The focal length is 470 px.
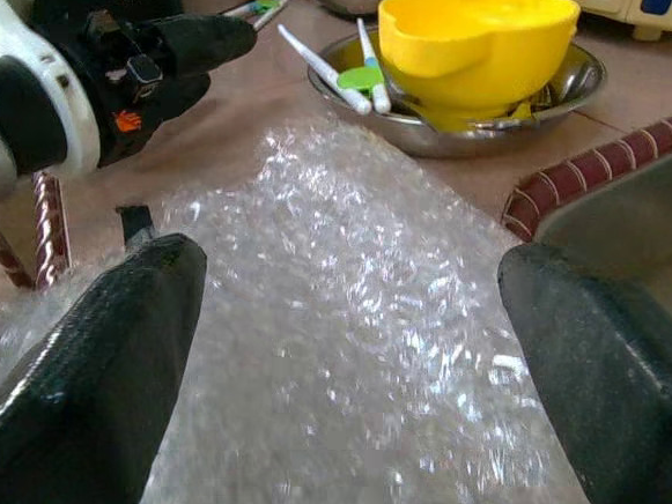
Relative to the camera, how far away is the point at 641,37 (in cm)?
33.8

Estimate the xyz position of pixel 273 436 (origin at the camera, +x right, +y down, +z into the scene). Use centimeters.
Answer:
(-1.4, 4.0, 10.2)

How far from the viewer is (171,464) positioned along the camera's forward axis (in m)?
0.10

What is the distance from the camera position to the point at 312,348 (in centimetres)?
11.6

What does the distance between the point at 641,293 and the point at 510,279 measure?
28 millimetres

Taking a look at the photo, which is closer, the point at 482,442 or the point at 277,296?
the point at 482,442

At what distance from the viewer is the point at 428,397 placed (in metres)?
0.10

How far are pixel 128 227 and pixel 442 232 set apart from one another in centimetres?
14.5

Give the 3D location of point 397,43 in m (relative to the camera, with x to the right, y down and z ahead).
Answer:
(0.029, -0.101, 0.222)

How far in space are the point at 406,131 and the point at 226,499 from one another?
175 millimetres

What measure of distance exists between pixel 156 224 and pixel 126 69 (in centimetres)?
6.9

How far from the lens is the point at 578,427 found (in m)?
0.07

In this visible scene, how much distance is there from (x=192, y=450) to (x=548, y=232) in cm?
18.5

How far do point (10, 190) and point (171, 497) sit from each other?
0.15 m

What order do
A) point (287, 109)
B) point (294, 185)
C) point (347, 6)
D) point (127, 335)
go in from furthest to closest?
point (347, 6)
point (287, 109)
point (294, 185)
point (127, 335)

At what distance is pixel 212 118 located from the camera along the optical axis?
30.1 centimetres

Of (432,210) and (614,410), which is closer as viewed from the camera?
(614,410)

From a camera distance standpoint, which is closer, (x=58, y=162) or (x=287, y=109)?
(x=58, y=162)

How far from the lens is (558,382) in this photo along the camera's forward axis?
79 mm

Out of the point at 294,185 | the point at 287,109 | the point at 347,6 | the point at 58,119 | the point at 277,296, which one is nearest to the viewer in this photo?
the point at 277,296

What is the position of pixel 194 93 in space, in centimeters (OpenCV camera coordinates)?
(-7.7, -8.6, 24.9)

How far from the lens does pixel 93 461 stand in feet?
0.19

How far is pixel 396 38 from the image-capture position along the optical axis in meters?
0.22
